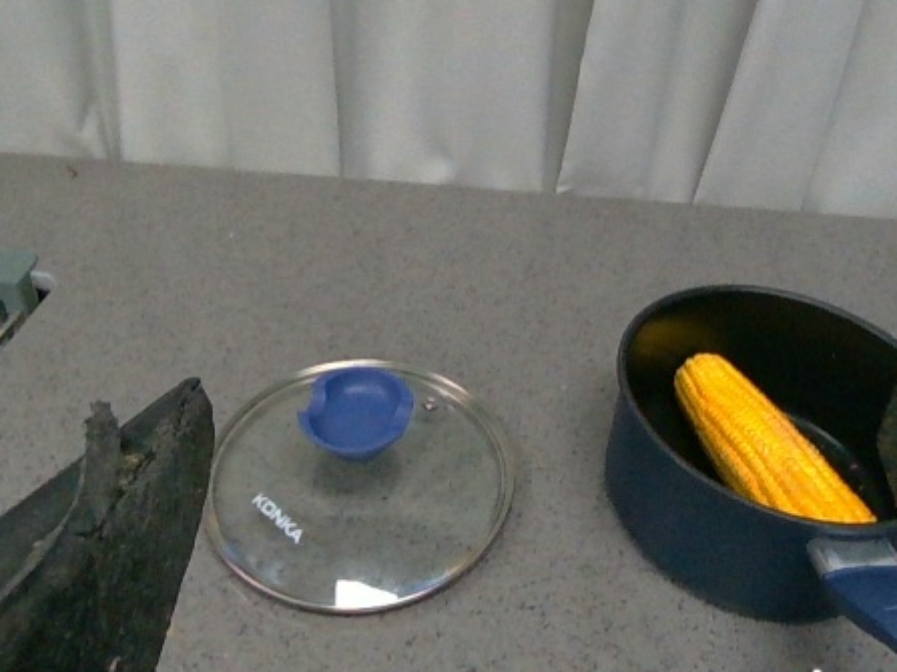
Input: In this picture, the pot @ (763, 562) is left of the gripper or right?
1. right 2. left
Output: 1
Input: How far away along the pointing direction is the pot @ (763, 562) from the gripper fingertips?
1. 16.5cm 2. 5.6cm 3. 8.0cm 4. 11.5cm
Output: 1
